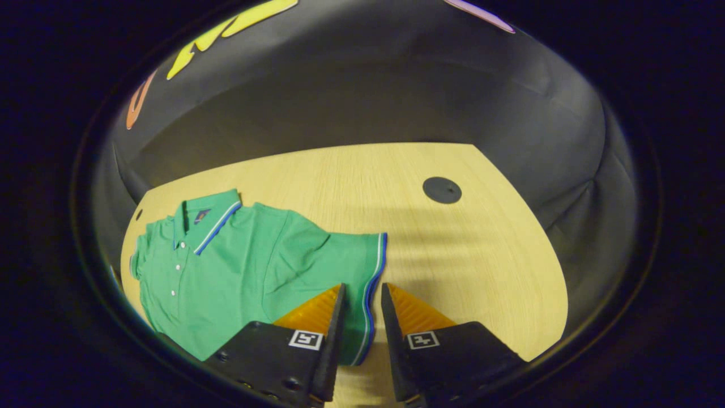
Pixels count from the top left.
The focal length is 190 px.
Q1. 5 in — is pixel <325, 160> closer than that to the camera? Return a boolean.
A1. false

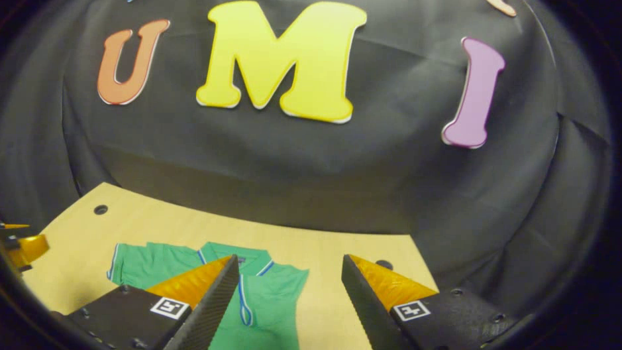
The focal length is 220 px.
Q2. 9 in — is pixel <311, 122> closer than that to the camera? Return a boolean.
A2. false

